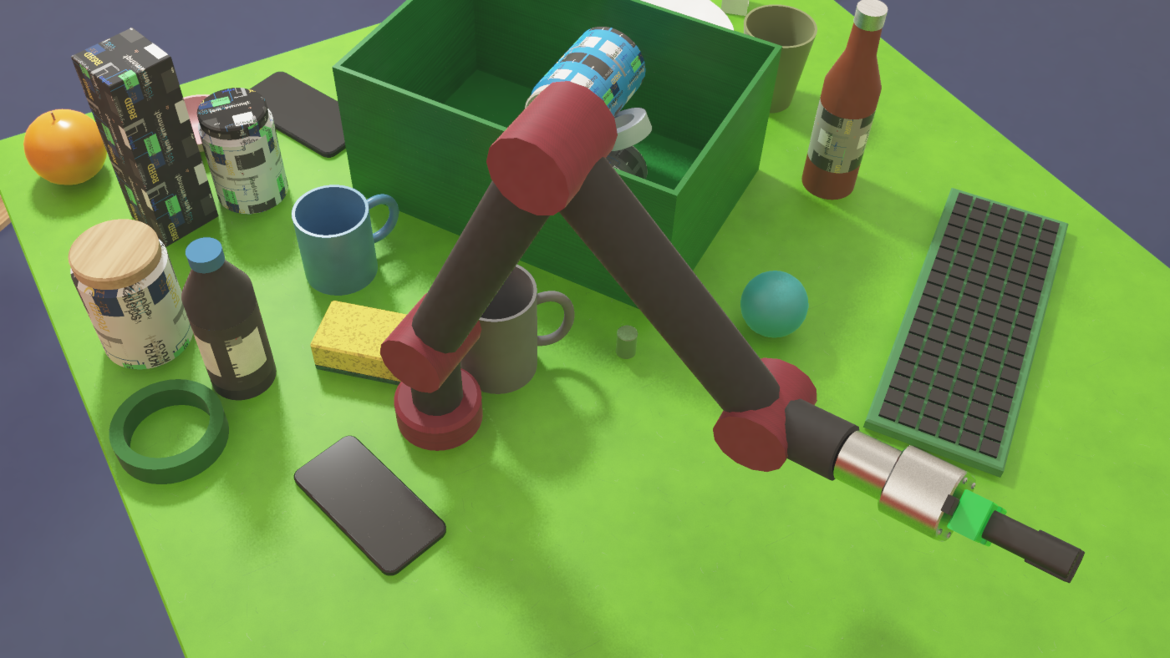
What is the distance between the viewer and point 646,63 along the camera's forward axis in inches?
50.49

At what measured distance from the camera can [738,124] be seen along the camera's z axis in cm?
114.3

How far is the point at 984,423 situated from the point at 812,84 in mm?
533

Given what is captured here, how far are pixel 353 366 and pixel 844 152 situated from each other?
1.862 ft

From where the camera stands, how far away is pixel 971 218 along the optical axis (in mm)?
1250

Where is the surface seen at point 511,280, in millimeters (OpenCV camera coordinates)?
(-70, -45, 1079)

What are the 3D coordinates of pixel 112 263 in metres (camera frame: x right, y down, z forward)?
(-0.421, -0.058, 1.019)

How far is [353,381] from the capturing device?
1103 millimetres

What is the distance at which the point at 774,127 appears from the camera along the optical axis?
4.483ft

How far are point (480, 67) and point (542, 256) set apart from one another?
0.343 meters

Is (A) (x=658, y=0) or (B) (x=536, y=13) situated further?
(A) (x=658, y=0)

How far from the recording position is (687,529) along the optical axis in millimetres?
1007

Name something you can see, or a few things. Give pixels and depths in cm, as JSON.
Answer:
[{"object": "phone", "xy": [303, 113], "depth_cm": 134.6}, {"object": "mug", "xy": [513, 336], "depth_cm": 103.9}]

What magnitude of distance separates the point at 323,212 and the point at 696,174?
38.9 centimetres

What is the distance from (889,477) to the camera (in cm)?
81.7

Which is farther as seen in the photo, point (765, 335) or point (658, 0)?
point (658, 0)

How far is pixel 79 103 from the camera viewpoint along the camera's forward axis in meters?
2.723

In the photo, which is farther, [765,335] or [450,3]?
[450,3]
